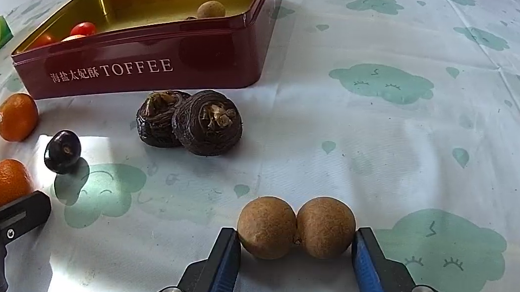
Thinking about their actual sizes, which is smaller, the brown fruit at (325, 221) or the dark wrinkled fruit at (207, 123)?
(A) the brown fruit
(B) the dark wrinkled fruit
A

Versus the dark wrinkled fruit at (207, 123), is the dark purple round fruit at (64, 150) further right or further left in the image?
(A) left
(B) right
A

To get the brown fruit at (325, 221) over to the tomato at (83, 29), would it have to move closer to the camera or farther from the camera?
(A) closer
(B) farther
B

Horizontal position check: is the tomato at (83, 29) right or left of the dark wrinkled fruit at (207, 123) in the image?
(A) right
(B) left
B

